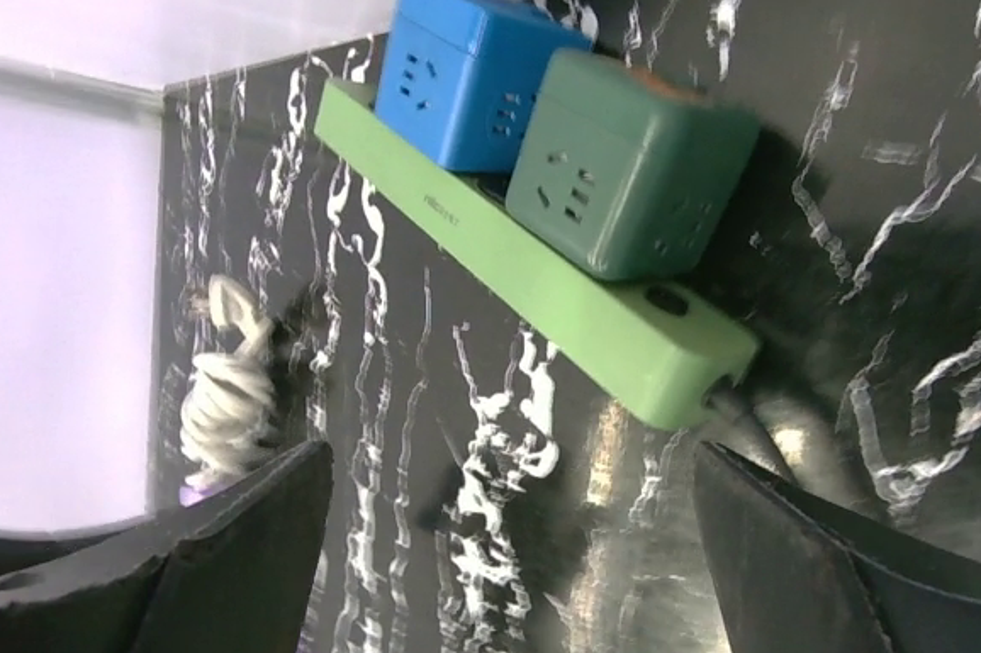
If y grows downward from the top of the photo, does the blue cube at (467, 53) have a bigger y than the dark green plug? no
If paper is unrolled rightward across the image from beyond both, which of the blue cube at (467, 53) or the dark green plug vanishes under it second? the dark green plug
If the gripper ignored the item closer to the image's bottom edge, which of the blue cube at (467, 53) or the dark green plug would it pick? the blue cube
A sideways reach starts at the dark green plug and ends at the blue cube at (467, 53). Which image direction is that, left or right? left
